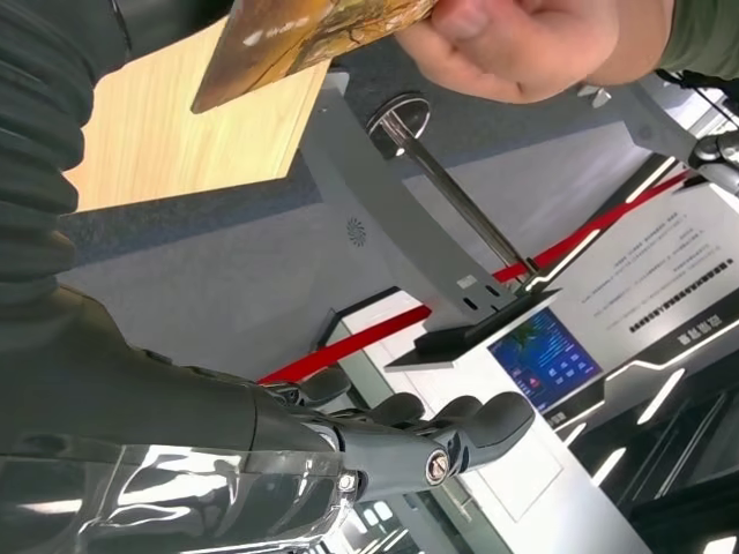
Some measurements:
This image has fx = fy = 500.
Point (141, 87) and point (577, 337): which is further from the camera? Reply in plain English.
Between point (577, 337) and point (141, 87), the one that lies farther from the camera is point (577, 337).

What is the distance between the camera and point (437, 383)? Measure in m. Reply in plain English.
Relative to the camera, point (437, 383) sits at a depth of 3.27 meters.

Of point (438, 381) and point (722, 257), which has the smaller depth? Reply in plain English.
Of point (722, 257) and point (438, 381), the one nearer the lens is point (438, 381).

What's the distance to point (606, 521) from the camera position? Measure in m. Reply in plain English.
Point (606, 521) lies at roughly 3.11 meters from the camera.

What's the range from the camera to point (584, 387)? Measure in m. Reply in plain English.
Looking through the camera, point (584, 387) is about 6.25 meters away.

